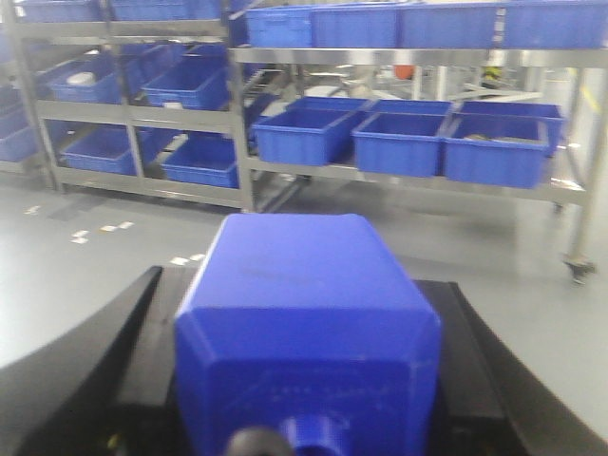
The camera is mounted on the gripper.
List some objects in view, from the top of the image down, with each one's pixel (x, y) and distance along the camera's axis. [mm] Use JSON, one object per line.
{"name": "blue plastic bin", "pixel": [561, 24], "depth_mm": 1587}
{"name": "blue plastic bin", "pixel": [467, 25], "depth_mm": 1705}
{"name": "blue plastic bin", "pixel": [350, 25], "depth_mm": 1874}
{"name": "blue plastic bin", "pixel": [284, 27], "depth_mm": 2006}
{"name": "metal shelving rack", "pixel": [109, 33], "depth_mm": 2346}
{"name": "metal shelving rack", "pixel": [568, 54], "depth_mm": 1594}
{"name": "blue plastic bin", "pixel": [196, 83], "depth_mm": 2626}
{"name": "blue plastic bin", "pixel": [550, 114], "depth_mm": 2130}
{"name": "blue plastic bin", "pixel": [107, 149], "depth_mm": 2967}
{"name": "blue plastic bin", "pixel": [510, 152], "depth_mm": 1685}
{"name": "blue plastic bin", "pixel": [204, 159], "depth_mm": 2730}

